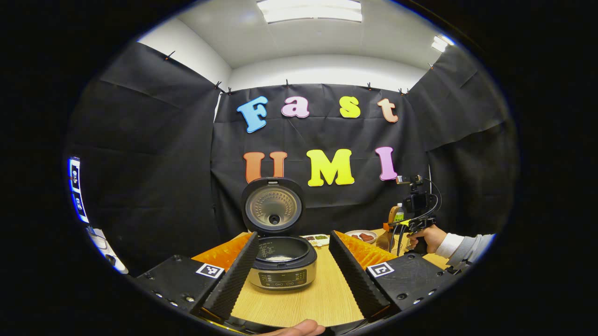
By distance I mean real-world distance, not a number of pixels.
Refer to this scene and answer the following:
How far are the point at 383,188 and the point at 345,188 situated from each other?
1.015 ft

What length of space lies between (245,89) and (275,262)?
1.442 meters

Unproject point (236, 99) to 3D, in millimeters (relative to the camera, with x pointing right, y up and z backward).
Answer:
(-555, 716, -1110)

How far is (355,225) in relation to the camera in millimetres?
990

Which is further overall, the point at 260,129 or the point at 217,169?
the point at 260,129

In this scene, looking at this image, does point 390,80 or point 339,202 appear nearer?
point 339,202

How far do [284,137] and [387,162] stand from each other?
2.768 feet

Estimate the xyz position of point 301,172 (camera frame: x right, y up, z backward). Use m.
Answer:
(0.021, -0.023, -1.069)

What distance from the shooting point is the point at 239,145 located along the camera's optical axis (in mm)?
1071

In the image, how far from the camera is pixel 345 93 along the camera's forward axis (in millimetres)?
1124

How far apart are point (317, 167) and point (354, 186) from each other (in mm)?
314

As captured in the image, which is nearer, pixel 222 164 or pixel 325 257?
pixel 325 257

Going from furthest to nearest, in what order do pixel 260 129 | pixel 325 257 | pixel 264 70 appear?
pixel 264 70 > pixel 260 129 > pixel 325 257

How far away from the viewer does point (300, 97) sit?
1.123m

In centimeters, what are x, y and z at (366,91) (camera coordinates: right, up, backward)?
(64.4, 84.6, -112.4)

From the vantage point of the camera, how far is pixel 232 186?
0.995 m

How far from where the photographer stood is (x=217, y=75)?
1416mm

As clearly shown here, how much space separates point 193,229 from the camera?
2.441 ft

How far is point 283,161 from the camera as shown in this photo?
1080 millimetres

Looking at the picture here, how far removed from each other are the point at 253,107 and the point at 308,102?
46.1cm

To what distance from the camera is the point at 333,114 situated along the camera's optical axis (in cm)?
110.7

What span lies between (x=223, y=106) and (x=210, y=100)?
15.4 cm

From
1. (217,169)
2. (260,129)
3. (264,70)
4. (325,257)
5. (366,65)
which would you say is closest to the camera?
(325,257)
